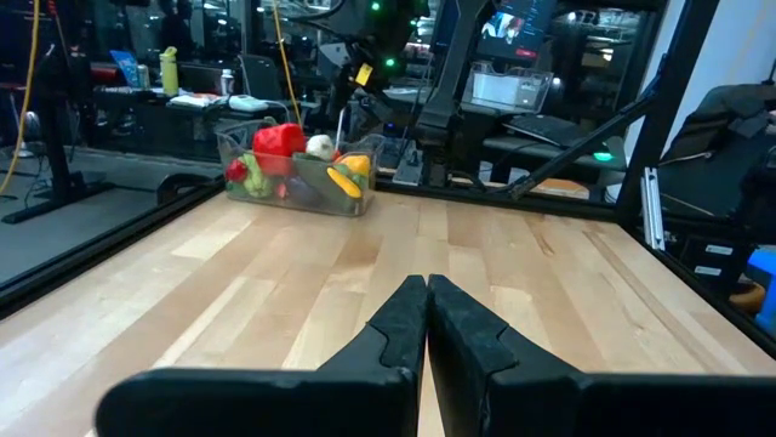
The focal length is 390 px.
What's the red toy pepper @ 279,140's width? Measure in cm. ~7.4 centimetres
Camera distance of the red toy pepper @ 279,140? Measure in cm. ~60.2 centimetres
